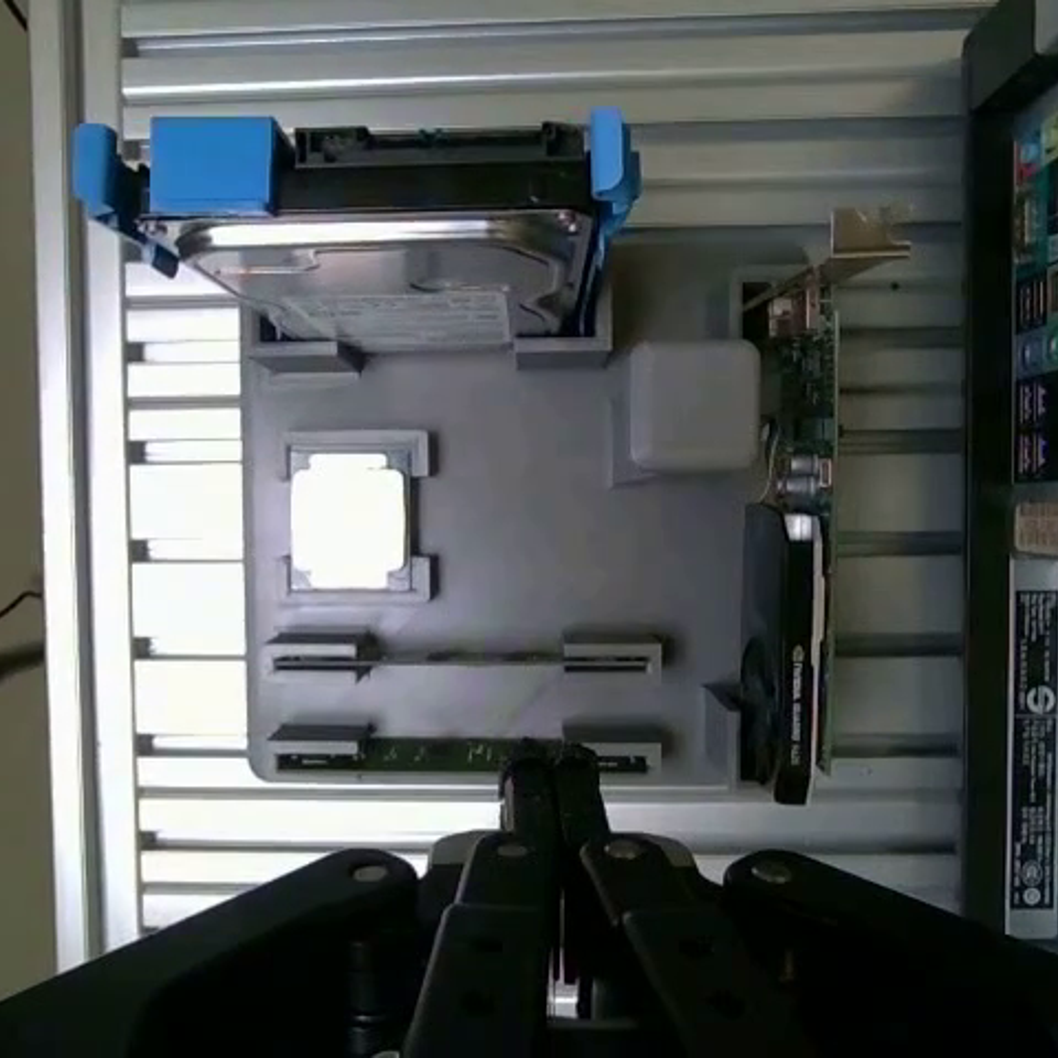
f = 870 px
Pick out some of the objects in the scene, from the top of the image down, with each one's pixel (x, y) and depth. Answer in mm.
- hard drive: [360, 239]; 189 mm
- hard drive: [785, 649]; 257 mm

